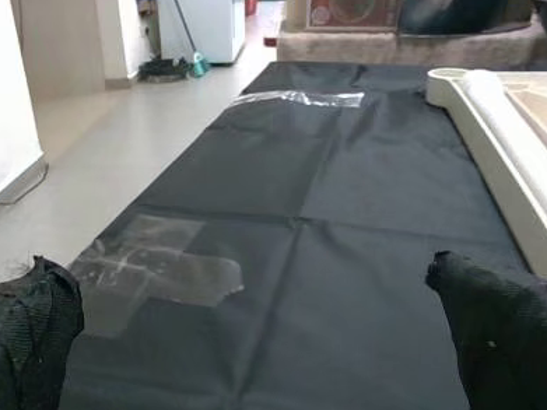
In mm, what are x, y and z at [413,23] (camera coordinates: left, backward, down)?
(-272, -1148, -357)

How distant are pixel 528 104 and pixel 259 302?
0.414 meters

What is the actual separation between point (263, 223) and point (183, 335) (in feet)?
0.474

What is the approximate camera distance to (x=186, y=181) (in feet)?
1.726

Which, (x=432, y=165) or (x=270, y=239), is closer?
(x=270, y=239)

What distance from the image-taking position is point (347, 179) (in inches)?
20.43

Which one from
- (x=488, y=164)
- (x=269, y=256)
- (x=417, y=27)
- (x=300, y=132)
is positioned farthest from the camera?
(x=417, y=27)

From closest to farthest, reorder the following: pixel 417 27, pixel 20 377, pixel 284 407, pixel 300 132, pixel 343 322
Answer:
1. pixel 20 377
2. pixel 284 407
3. pixel 343 322
4. pixel 300 132
5. pixel 417 27

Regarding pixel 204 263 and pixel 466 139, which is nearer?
pixel 204 263

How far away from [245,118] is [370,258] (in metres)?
0.339

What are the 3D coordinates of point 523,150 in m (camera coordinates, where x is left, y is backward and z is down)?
(-0.213, -0.505, -0.046)

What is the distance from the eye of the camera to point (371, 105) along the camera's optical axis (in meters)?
0.724

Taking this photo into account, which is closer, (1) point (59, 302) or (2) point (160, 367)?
(1) point (59, 302)

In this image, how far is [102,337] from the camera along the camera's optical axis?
321 mm

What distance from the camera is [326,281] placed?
0.375 meters

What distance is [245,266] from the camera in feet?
1.285

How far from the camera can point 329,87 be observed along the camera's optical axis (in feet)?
2.644

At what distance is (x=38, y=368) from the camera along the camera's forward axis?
0.078 metres

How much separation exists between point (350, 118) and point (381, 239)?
288 millimetres

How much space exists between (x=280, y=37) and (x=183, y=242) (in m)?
0.842

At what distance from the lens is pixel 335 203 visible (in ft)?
1.570

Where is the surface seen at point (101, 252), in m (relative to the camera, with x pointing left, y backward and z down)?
(0.128, -0.408, 0.035)

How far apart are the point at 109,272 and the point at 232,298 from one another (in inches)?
3.69
